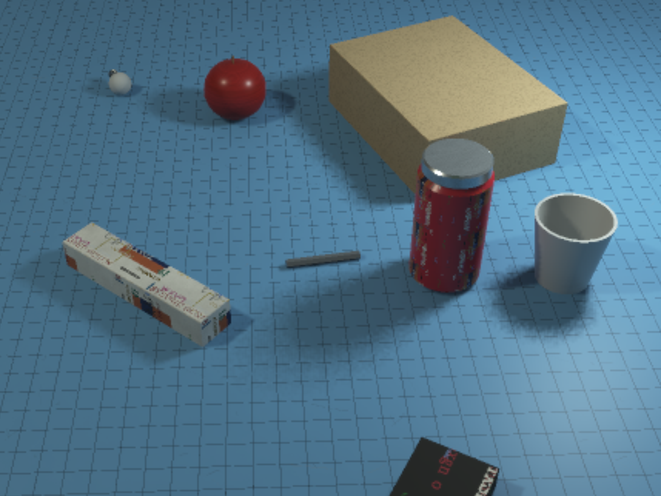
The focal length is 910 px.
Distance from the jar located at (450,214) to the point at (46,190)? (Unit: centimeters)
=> 49.6
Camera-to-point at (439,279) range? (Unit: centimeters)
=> 93.0
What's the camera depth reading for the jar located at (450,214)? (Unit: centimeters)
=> 87.7
